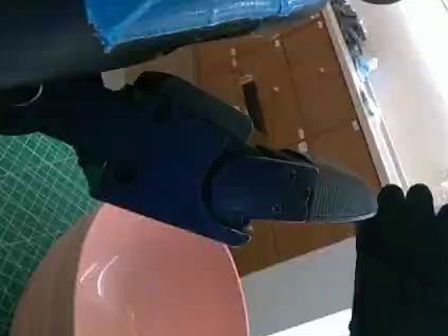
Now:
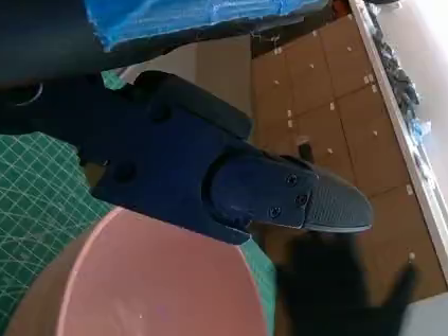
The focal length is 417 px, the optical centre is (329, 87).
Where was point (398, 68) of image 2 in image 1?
[345, 3]
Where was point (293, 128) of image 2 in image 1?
[237, 67]
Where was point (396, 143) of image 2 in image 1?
[343, 80]
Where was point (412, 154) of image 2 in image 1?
[358, 90]
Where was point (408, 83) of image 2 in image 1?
[355, 18]
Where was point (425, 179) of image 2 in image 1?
[371, 115]
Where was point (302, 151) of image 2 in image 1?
[246, 90]
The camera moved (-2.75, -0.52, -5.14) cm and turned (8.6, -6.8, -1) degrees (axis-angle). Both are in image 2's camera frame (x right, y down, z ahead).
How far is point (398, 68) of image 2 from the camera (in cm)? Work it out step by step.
Same point in image 1: (345, 3)
Lens distortion: small
Without the rotation = (345, 3) rotated by (-8.6, 6.8, 1) degrees = (395, 67)
Parallax in x = 395 - 398 = -3 px, too small to triangulate
Depth by eye: about 267.7 cm
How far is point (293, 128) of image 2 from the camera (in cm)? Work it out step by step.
Same point in image 1: (237, 67)
Lens distortion: small
Without the rotation = (237, 67) rotated by (-8.6, 6.8, 1) degrees = (287, 128)
Parallax in x = 287 - 293 = -6 px, too small to triangulate
Depth by eye: about 232.5 cm
